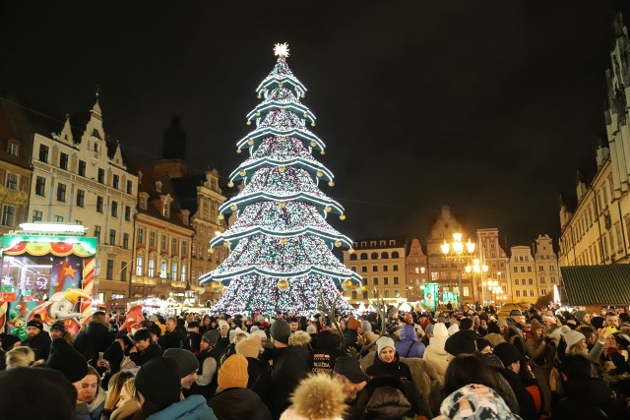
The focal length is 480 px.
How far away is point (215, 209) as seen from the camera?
62.7 metres

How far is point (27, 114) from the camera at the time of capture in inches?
1516

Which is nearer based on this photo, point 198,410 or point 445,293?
point 198,410

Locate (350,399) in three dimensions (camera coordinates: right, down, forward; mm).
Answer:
(379, 2003, 5086)

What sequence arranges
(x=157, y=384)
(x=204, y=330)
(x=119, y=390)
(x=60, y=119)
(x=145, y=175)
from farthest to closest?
1. (x=145, y=175)
2. (x=60, y=119)
3. (x=204, y=330)
4. (x=119, y=390)
5. (x=157, y=384)

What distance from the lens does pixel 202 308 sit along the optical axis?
28.8m

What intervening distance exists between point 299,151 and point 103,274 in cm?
2661

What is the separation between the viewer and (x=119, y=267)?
4538cm

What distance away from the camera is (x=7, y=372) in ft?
7.89

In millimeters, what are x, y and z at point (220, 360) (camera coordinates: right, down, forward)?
(-1453, 2303, 7375)

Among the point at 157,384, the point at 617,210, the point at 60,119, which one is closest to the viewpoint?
the point at 157,384

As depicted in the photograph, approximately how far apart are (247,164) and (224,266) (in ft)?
17.3

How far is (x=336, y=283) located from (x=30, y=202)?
25385mm

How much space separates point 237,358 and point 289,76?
2342cm

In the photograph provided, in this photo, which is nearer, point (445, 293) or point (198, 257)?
point (445, 293)

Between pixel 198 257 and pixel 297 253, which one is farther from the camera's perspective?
pixel 198 257

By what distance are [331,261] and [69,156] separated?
1118 inches

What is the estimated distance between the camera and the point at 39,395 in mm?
2346

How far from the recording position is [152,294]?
48531 mm

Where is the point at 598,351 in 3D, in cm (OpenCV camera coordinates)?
(403, 202, 686)

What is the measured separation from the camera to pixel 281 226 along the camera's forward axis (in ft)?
79.2

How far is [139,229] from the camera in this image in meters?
49.5

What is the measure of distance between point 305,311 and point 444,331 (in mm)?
15958
